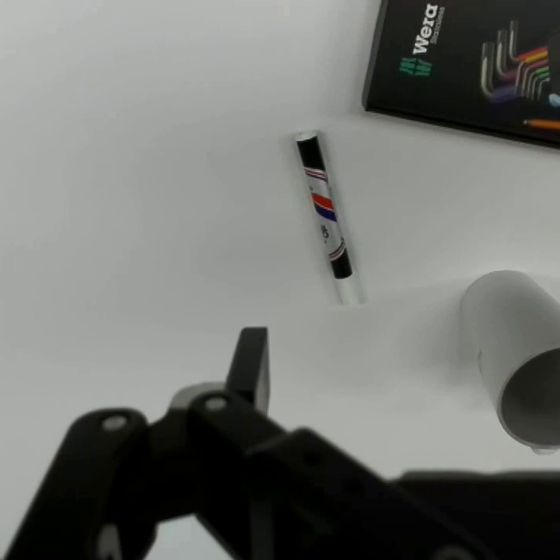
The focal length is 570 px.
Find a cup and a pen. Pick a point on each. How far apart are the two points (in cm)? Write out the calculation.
Cup: pixel (523, 331), depth: about 38.3 cm
Pen: pixel (306, 138), depth: about 41.8 cm
Offset across the image: about 20.2 cm
Depth offset = 41.8 - 38.3 = 3.5 cm
Straight-line distance = sqrt(offset across the image^2 + depth offset^2) = sqrt(20.2^2 + 3.5^2) = 20.5 cm
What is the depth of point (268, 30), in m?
0.39
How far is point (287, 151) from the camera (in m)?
0.43
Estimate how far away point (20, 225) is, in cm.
45.2
